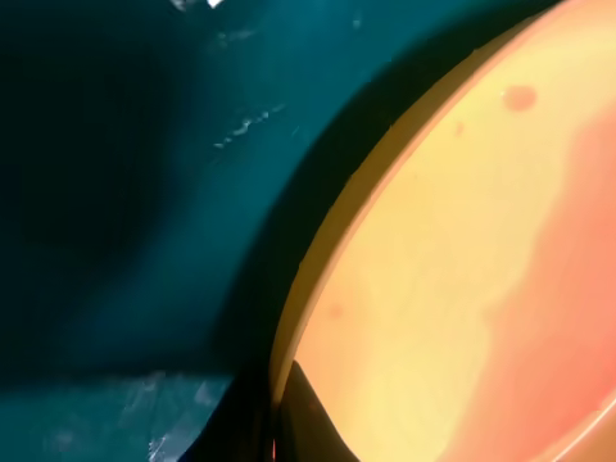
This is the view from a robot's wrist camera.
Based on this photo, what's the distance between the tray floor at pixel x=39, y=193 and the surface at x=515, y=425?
6.4 in
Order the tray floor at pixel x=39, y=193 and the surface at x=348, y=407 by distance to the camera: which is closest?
the tray floor at pixel x=39, y=193
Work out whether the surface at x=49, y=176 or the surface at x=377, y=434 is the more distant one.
the surface at x=377, y=434
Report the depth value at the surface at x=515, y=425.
6.0 in
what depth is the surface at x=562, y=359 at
5.7 in
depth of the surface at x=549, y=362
5.6 in
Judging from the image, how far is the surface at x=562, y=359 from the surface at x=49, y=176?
6.3 in
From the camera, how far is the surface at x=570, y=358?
5.8 in
